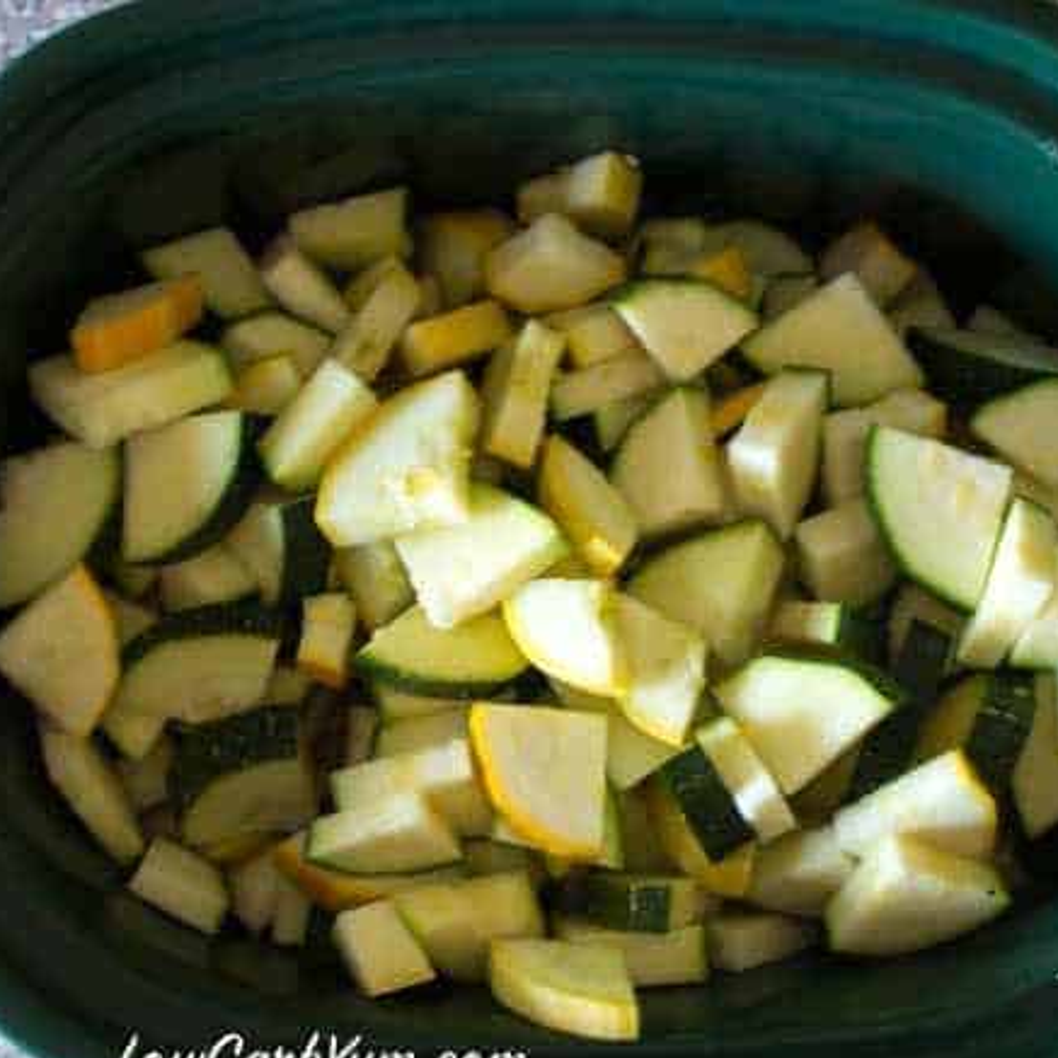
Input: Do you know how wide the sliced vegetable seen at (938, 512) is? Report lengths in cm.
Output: 2.7 centimeters
